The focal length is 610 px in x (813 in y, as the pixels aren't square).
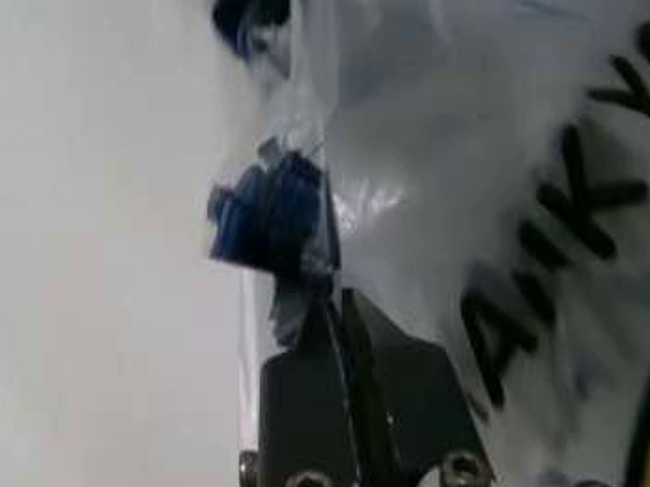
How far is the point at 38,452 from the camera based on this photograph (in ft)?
1.61

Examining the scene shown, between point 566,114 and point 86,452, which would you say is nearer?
point 566,114

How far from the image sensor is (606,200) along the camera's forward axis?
0.16m

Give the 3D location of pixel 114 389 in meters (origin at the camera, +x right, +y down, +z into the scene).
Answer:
(-0.134, 0.070, 0.373)

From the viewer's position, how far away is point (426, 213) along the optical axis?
0.17 m

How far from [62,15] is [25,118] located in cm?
6.8

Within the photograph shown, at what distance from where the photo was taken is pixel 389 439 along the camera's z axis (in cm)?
10.2

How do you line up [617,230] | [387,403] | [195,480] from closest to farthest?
[387,403] < [617,230] < [195,480]

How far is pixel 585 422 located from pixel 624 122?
6.5cm

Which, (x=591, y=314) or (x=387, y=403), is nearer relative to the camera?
(x=387, y=403)

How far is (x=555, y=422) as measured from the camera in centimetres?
18.0

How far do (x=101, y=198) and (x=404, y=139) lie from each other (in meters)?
0.20

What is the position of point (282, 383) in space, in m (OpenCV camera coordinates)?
(-0.008, 0.020, 0.115)

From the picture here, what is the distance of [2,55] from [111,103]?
0.271ft

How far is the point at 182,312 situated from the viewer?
303mm

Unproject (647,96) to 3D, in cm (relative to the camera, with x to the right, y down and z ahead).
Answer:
(7.4, -2.5, 14.9)

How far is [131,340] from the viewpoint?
0.34 metres

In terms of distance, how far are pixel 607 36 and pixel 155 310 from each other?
236 millimetres

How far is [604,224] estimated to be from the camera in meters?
0.16

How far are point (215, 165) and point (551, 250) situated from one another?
138mm

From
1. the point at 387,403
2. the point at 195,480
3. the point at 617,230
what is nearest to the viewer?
the point at 387,403

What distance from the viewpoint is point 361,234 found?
0.18 m

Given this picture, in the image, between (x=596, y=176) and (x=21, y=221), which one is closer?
(x=596, y=176)
